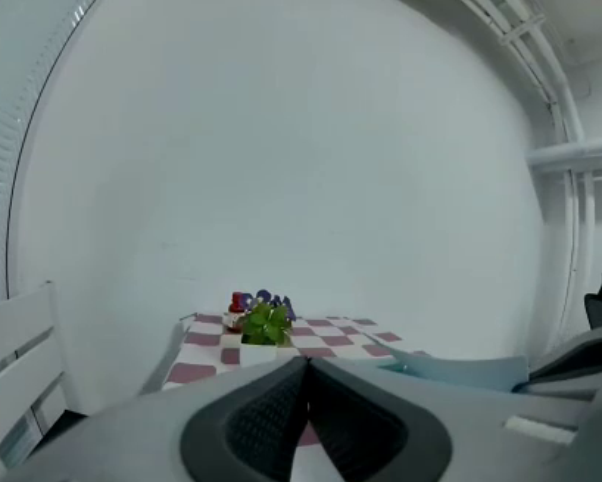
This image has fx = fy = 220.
| true distance point (271, 183) to point (339, 267) | 378 millimeters |
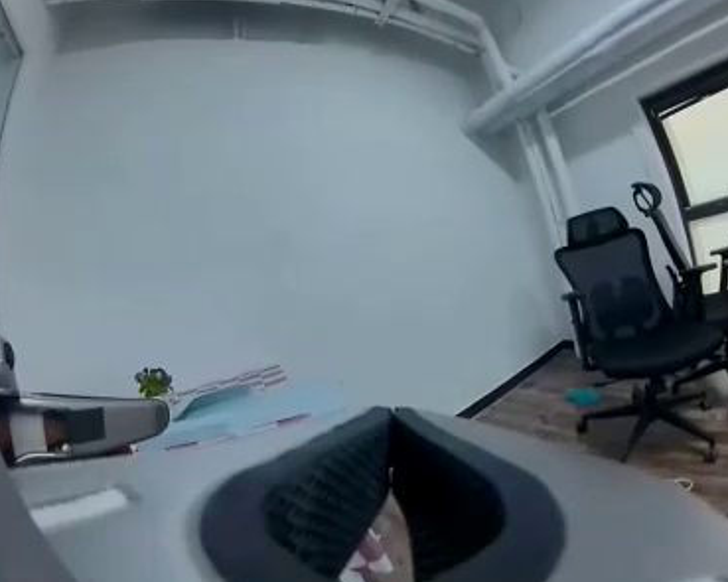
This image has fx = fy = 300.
| true distance point (502, 188) to point (429, 97) | 897 millimeters |
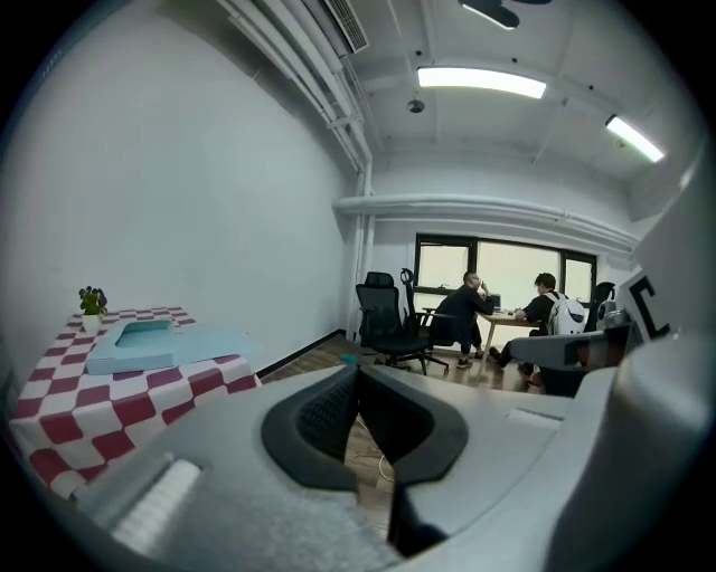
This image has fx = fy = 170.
| true distance point (349, 343) to point (233, 279) | 1749 millimeters |
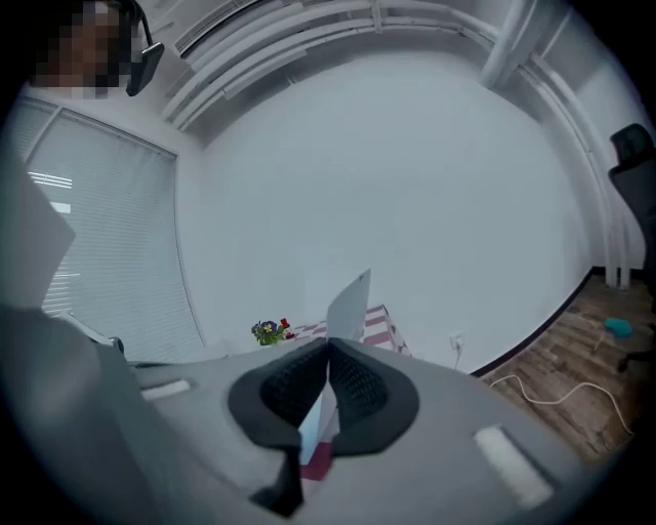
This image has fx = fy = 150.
| true distance point (264, 258) to point (224, 136) | 1271 millimeters |
